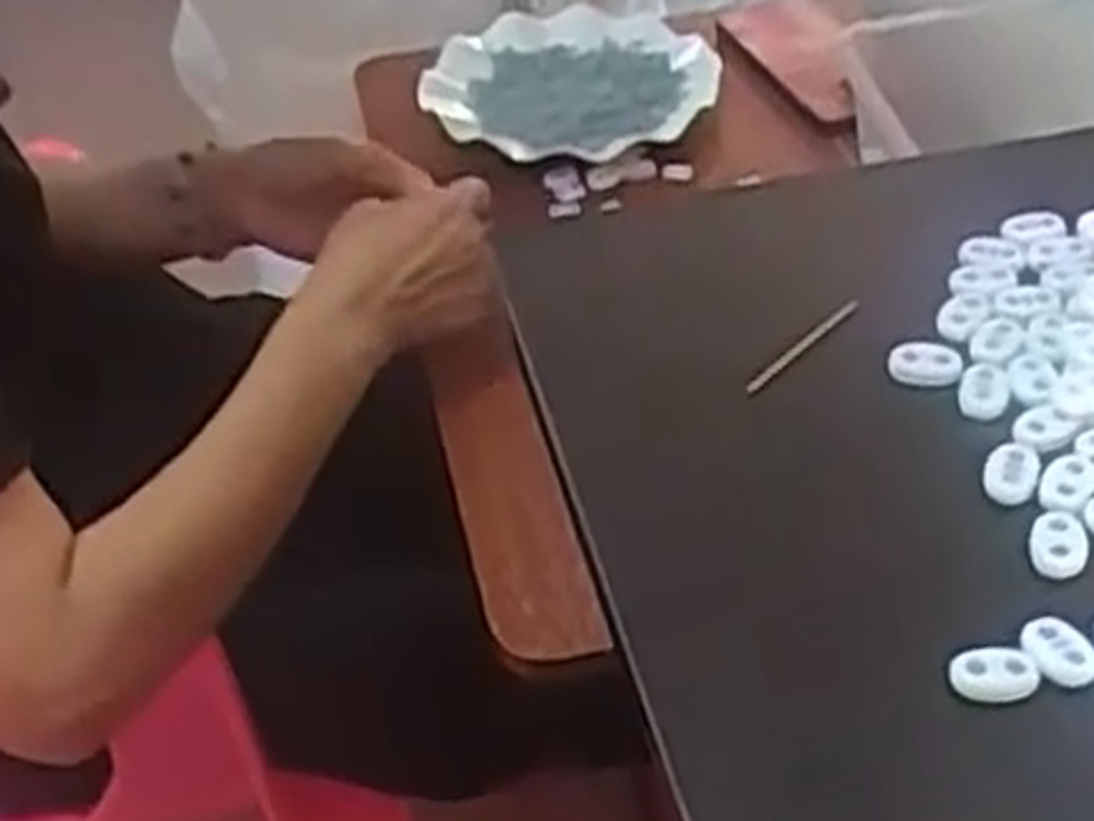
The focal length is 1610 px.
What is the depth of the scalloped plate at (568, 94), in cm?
106.9
